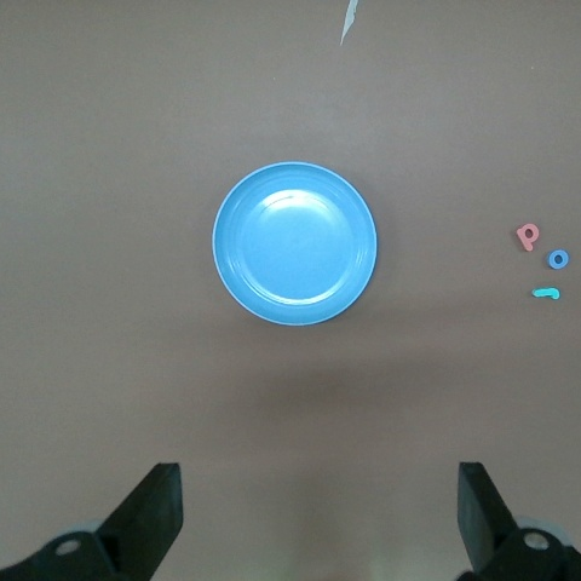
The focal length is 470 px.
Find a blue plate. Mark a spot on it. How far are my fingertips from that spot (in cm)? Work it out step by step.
Where the fingertips would meet: at (321, 473), depth ≈ 16.4 cm
Blue plate: at (294, 235), depth ≈ 58.3 cm
Ahead = object depth − fingertip depth = 58.3 − 16.4 = 41.9 cm
Right of the fingertips ≈ -6.0 cm
Down from the fingertips ≈ -13.7 cm
Total distance = √(ahead² + right² + down²) = √(41.9² + (-6.0)² + (-13.7)²) = 44.5 cm
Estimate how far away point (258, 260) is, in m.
0.59
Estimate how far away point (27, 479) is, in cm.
63.9
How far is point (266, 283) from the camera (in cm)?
59.2
